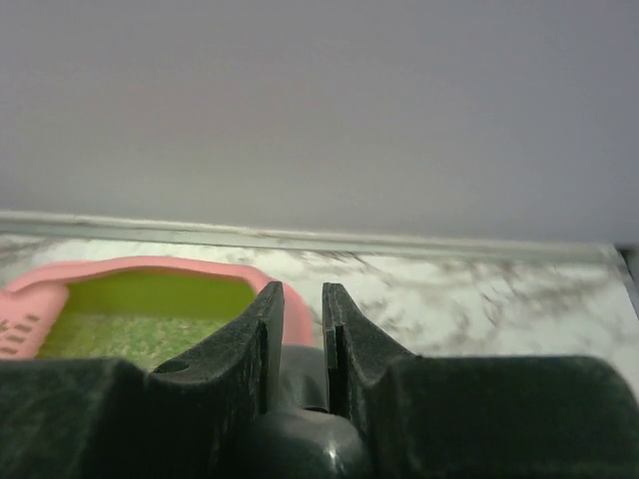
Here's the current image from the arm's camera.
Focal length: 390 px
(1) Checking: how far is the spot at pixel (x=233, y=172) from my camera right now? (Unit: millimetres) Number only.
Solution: 508
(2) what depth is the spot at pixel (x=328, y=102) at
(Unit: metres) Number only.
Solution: 0.410
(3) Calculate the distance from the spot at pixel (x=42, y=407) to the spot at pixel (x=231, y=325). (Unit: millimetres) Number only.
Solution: 69
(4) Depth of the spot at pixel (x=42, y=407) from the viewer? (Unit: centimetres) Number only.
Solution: 3.1
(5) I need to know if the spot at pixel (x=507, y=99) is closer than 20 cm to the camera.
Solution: nope
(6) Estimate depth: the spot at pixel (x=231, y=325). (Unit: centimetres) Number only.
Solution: 10.0
